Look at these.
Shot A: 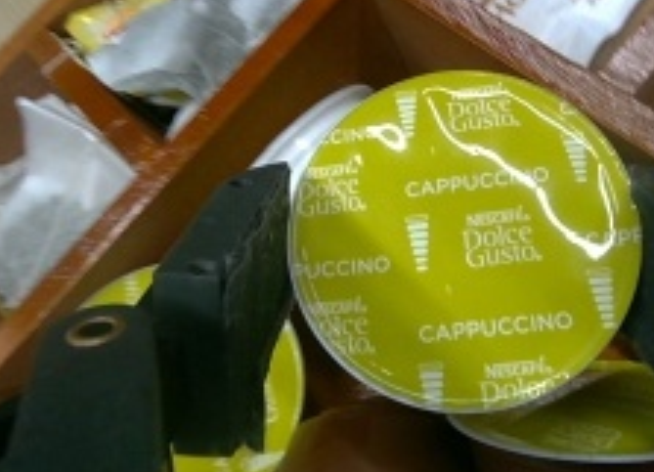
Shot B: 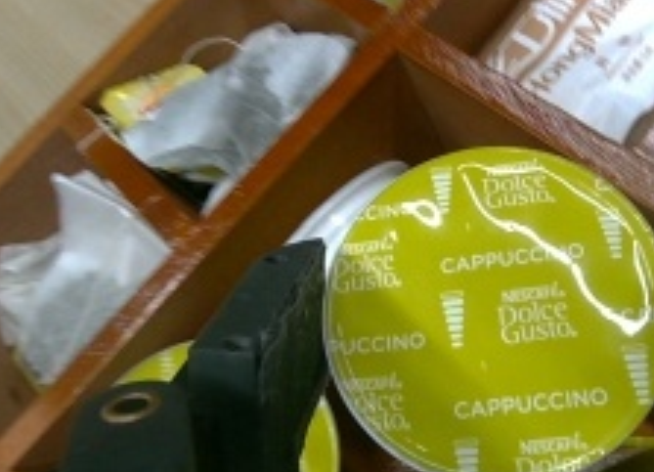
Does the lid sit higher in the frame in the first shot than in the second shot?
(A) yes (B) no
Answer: (A) yes
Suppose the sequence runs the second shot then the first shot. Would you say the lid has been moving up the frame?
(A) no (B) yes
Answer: (B) yes
